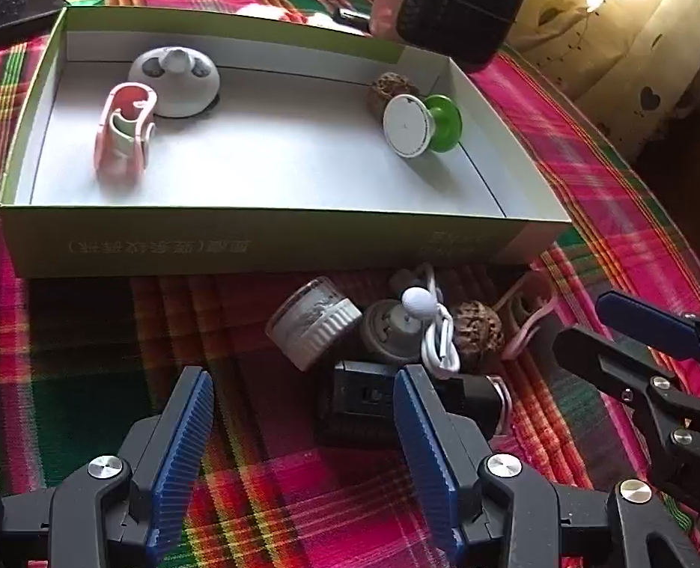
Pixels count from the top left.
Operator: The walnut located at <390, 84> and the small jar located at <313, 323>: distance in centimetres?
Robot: 16.6 cm
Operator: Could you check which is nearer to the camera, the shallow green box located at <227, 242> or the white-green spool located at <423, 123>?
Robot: The shallow green box
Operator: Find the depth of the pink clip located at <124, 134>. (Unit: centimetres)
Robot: 16.6 cm
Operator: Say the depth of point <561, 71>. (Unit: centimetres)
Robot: 68.6 cm
